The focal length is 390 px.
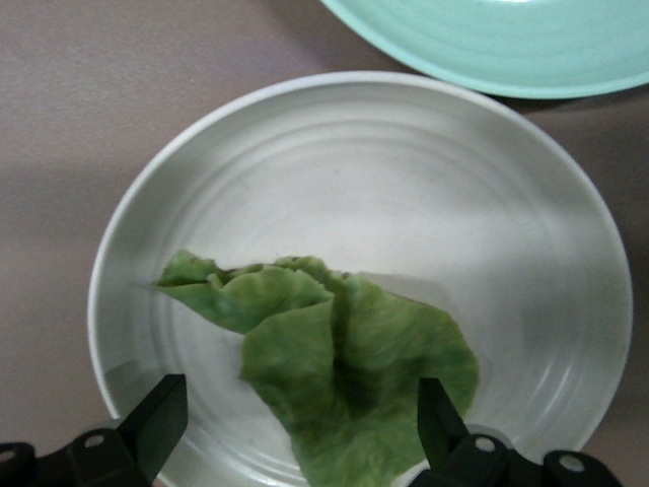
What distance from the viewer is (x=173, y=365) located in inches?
6.52

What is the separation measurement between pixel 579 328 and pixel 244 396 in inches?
5.57

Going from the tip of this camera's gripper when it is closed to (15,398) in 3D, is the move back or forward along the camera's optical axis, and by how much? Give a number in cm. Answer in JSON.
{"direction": "forward", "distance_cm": 2.0}

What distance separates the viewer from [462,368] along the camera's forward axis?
16.7 centimetres

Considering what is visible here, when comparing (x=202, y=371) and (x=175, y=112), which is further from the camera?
(x=202, y=371)

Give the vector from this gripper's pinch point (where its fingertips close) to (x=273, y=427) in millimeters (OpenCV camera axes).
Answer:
(-15, 20, 15)

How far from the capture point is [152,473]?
0.120m

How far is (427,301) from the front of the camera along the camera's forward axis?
161 mm

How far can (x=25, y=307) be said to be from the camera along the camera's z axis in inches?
6.67

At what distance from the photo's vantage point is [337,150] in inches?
5.50

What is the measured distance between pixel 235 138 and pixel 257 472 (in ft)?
0.491

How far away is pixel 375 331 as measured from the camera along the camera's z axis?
0.476ft

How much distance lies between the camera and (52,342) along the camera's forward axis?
0.174 metres

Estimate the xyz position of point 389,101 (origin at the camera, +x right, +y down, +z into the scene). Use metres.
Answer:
(0.020, -0.047, 0.125)

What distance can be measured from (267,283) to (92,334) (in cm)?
6.6

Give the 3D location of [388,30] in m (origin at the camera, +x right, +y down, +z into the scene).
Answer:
(0.018, -0.065, 0.117)

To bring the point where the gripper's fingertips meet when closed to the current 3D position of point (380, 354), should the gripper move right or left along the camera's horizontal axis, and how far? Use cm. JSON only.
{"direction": "right", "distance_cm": 3.1}

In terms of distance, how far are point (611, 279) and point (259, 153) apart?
134mm

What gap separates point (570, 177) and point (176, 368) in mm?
167

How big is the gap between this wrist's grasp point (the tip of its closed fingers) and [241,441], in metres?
0.042

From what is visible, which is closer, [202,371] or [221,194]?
[221,194]

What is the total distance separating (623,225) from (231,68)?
6.43 inches

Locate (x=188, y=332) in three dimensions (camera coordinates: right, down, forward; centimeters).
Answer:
(-5.8, 3.5, 16.3)

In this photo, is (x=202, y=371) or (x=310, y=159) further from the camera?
(x=202, y=371)

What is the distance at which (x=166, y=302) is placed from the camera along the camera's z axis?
158mm
